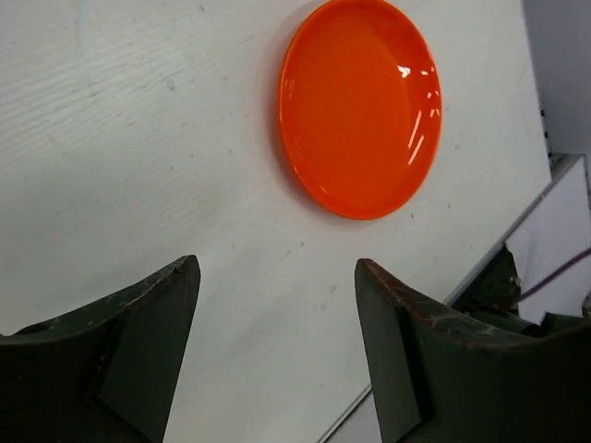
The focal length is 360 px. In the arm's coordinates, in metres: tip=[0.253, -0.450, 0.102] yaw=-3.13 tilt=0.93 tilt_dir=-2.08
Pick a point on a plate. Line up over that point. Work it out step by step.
Plate: pixel (360, 96)
Going straight down, the gripper lands at: (203, 238)
Gap right in the picture ≈ 0.116 m
Gap up in the picture ≈ 0.096 m
Picture right, in the arm's axes = (cos(yaw), sin(yaw)) = (cos(-3.13), sin(-3.13)) = (-1.000, -0.012)
Picture up, in the arm's axes = (-sin(yaw), cos(yaw)) = (0.012, -1.000)
Move = gap right × picture right + gap up × picture up = 0.116 × (-1.000, -0.012) + 0.096 × (0.012, -1.000) = (-0.115, -0.097) m
Target = tip + move = (0.253, -0.450) + (-0.115, -0.097) = (0.138, -0.547) m
Distance to move = √((-0.115)² + (-0.097)²) = 0.150 m
Lined up to begin with (within 0.02 m)? 0.150 ≥ 0.02, so no
